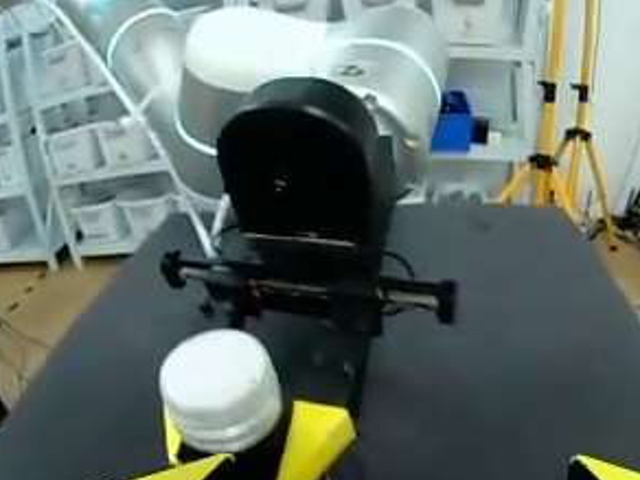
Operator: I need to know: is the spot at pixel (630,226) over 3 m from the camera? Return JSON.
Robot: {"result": false}
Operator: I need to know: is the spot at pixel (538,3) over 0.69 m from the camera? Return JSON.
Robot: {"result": true}
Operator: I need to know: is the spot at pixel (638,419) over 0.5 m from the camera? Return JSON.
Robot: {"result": false}
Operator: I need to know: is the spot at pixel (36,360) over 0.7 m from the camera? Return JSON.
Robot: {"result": true}
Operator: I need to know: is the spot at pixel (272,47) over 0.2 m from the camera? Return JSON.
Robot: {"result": true}
